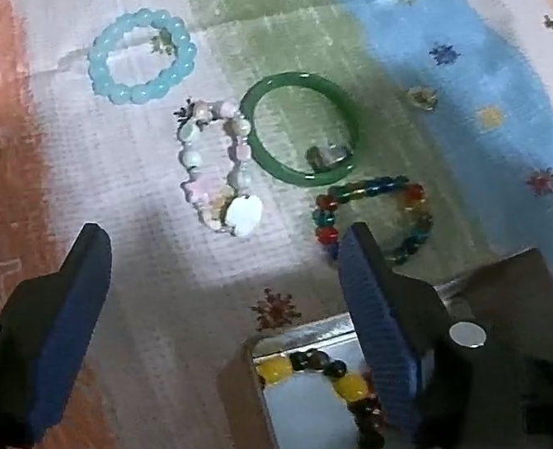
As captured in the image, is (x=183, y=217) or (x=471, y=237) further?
(x=471, y=237)

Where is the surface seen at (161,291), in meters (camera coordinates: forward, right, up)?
(0.238, -0.054, -0.033)

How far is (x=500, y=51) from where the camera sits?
350 millimetres

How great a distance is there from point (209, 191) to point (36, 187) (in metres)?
0.091

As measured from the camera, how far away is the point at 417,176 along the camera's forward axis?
11.69 inches

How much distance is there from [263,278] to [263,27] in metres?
0.168

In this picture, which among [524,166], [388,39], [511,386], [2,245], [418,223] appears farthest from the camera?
[388,39]

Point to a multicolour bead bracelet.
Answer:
(371, 217)

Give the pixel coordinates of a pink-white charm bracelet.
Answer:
(215, 173)

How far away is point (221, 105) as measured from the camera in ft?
0.929

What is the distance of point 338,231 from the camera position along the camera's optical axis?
10.76 inches

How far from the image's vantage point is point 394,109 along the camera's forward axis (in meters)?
0.313

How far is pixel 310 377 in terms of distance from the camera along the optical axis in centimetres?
23.5

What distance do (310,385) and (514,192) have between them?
0.177 meters

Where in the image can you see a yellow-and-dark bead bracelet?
[346, 441]

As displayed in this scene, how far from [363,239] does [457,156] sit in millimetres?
218

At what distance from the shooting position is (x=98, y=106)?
26.8 centimetres

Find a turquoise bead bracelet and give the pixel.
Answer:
(141, 54)

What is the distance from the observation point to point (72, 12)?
288mm

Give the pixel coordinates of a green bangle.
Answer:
(302, 128)

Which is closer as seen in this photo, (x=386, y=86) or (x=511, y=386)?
(x=511, y=386)

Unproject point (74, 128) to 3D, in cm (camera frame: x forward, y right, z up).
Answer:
(26.0, -11.1, 5.1)
